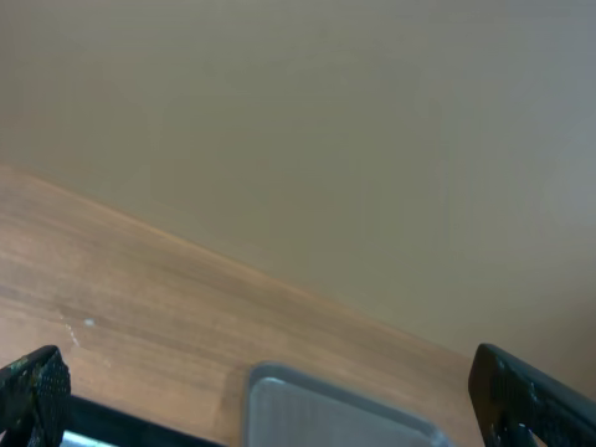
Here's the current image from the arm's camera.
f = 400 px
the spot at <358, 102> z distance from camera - 57.6 cm
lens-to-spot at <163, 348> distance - 44.0 cm
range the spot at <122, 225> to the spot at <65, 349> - 25.6 cm
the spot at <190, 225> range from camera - 64.8 cm
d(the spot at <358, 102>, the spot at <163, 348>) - 41.2 cm
